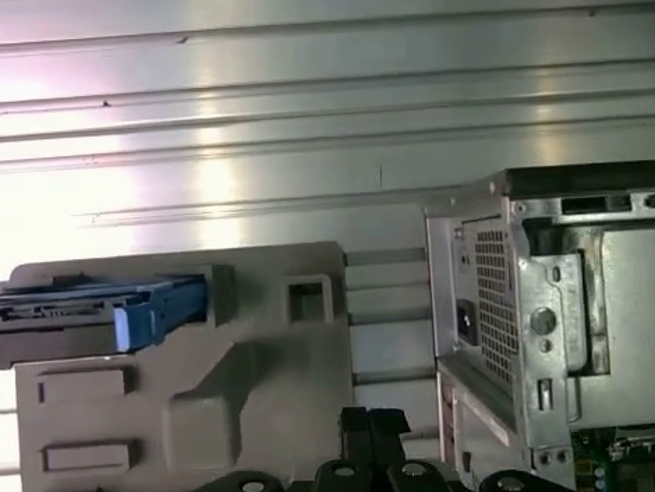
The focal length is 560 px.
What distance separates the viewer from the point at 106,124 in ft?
1.221

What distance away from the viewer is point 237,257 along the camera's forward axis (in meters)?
0.366

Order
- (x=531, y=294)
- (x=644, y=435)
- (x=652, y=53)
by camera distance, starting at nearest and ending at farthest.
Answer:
1. (x=531, y=294)
2. (x=644, y=435)
3. (x=652, y=53)

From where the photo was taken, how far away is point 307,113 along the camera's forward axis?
37.3cm

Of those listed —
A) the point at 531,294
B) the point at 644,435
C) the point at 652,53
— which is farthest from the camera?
the point at 652,53

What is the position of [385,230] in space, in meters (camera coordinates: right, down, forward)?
(0.039, -0.011, 0.373)

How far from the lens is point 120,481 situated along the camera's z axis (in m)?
0.361

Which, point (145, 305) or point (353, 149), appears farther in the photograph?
point (353, 149)

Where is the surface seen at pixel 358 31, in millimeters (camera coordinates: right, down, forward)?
(22, -148, 373)

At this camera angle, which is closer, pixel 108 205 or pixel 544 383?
pixel 544 383

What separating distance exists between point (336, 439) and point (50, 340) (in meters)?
0.207

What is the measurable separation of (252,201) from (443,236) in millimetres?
129

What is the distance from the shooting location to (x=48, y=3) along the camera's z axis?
1.219 ft

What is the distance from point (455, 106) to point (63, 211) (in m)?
0.275

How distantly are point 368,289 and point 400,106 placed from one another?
126 mm

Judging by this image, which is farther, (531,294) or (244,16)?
(244,16)

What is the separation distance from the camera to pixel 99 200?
37.2 centimetres

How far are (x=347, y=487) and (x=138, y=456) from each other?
29.5 cm

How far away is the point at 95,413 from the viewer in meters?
0.360

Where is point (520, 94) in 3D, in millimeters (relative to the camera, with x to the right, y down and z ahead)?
(133, -105, 375)

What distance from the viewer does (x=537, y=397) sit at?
0.201 m

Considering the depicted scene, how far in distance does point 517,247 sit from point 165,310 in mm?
150

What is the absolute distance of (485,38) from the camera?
374 millimetres
